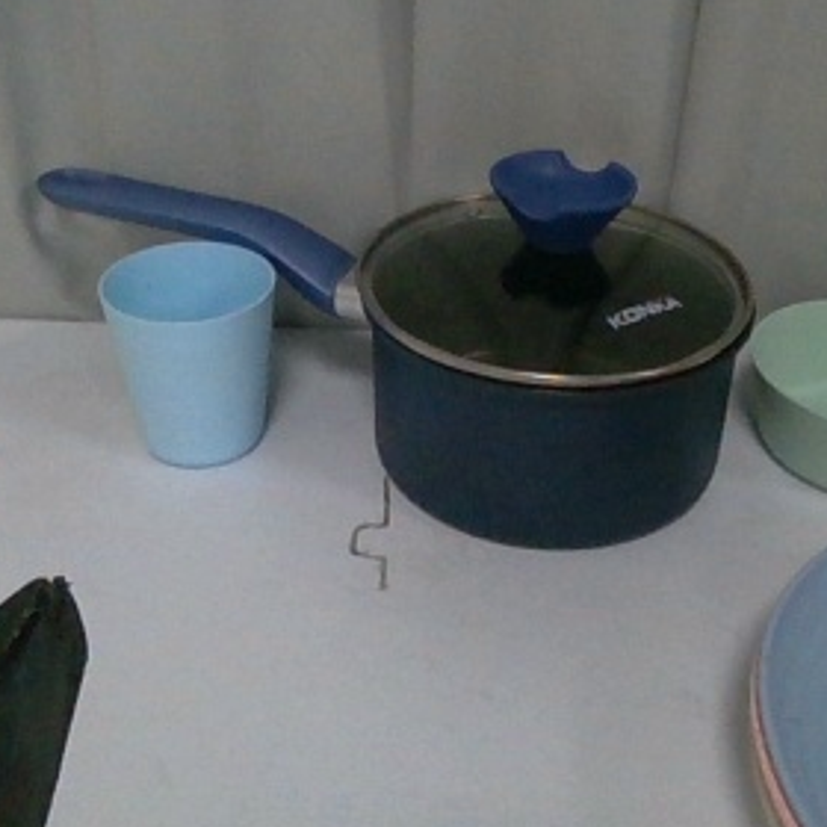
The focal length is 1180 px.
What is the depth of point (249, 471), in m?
0.546
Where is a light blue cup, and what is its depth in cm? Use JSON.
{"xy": [205, 391], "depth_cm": 51.7}
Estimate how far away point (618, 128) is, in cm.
57.0
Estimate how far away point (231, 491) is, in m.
0.533
